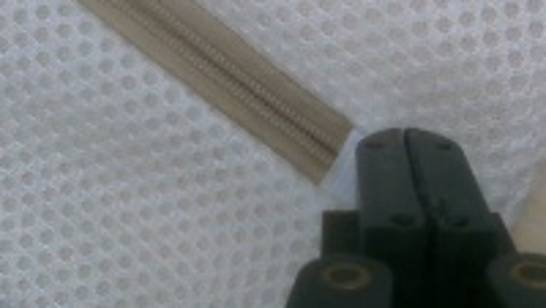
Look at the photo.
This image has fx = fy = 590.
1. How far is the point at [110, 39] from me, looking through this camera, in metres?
Maybe 0.118 metres.
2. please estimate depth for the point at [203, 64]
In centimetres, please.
Its depth is about 11.5 centimetres.
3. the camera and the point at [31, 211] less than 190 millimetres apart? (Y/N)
Y.
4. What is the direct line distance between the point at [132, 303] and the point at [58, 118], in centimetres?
approx 4.0 centimetres
